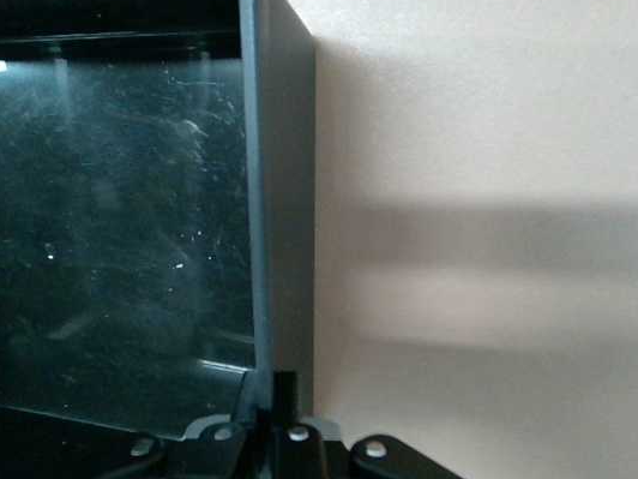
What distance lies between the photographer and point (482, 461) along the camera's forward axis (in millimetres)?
237

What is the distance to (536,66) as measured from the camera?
0.20m

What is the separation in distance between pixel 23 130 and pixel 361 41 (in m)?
0.18

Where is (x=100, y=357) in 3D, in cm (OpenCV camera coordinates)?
(-12.8, 6.9, 26.8)

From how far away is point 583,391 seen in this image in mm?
219

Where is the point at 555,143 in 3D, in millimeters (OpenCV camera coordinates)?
(102, -41, 200)

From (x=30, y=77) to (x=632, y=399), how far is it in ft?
1.09

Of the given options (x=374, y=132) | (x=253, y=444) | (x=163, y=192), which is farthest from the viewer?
(x=163, y=192)

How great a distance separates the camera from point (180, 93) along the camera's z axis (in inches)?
8.74

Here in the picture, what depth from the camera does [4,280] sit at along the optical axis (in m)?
0.27

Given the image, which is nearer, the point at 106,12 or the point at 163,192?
the point at 106,12

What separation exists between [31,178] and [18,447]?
0.492ft

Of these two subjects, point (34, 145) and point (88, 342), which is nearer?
point (34, 145)

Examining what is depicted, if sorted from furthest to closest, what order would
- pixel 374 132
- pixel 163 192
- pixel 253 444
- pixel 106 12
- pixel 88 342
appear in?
pixel 88 342, pixel 163 192, pixel 374 132, pixel 106 12, pixel 253 444

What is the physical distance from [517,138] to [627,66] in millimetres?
49

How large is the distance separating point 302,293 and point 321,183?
0.07m

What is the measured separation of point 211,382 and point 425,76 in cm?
19.1

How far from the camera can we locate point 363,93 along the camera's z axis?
0.701 ft

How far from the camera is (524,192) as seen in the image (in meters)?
0.21

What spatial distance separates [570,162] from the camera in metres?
0.20

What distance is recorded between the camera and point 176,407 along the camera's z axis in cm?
26.1

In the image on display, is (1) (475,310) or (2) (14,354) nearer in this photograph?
(1) (475,310)

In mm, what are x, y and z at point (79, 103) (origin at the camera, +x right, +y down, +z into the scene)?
(-123, -70, 233)
